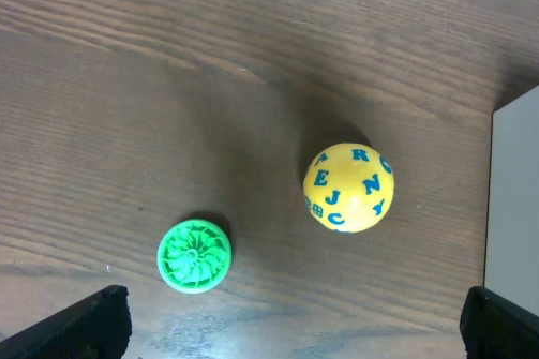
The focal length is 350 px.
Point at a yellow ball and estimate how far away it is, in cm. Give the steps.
Position in the image: (348, 183)
Edges: (303, 188), (393, 188)
Size in pixels = 393 - 303 = 90 px
Real size ≈ 6.2 cm
Depth = focal length × real size / size in pixels = 350 × 6.2 / 90 = 24.1 cm
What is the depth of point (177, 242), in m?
0.25
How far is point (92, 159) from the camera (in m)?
0.28
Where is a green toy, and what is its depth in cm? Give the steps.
Position in the image: (194, 252)
Edges: (193, 220), (193, 293)
Size in pixels = 293 - 220 = 73 px
Real size ≈ 5.1 cm
Depth = focal length × real size / size in pixels = 350 × 5.1 / 73 = 24.5 cm
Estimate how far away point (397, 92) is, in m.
0.32
